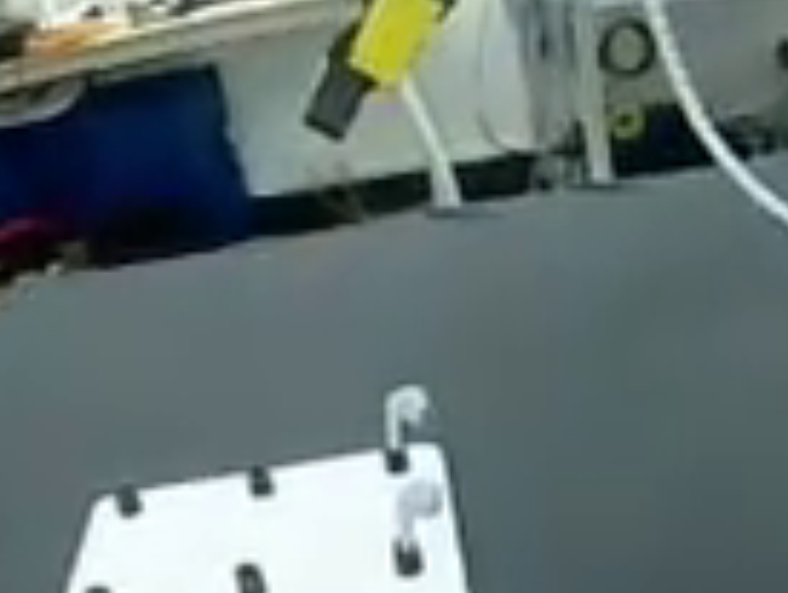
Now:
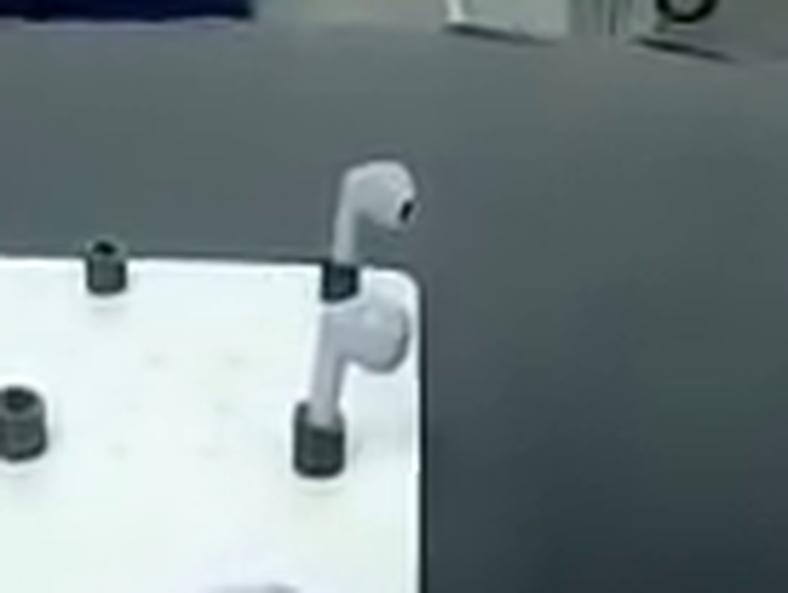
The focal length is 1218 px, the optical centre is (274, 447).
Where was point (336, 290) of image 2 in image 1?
[396, 467]
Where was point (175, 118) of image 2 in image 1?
[253, 347]
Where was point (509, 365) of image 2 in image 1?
[504, 488]
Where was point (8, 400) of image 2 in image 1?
[241, 572]
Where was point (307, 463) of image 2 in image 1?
[404, 570]
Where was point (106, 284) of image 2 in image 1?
[261, 491]
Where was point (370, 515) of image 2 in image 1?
[443, 588]
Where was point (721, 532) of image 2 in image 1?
[630, 558]
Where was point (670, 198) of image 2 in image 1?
[596, 339]
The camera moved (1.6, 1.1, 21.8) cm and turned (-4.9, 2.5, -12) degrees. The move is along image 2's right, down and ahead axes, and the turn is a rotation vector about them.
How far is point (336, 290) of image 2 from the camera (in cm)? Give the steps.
Same point in image 1: (396, 467)
Lens distortion: small
With the camera's turn undone = (396, 467) rotated by (4.9, -2.5, 12) degrees = (347, 383)
Shift in y = 383 − 290 = 93 px
Pixels from centre = 383 − 447 = -64 px
Depth = (focal length × move down − pixels from centre × move ahead) ÷ shift = (1218 × 1.1 − (-64) × 21.8) ÷ 93 = (1339.8 − (-1395.2)) ÷ 93 = 2735 ÷ 93 = 29.4 cm
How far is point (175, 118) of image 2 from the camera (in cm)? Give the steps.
Same point in image 1: (253, 347)
Lens distortion: too large to triangulate
Depth by eye ≈ 48.6 cm
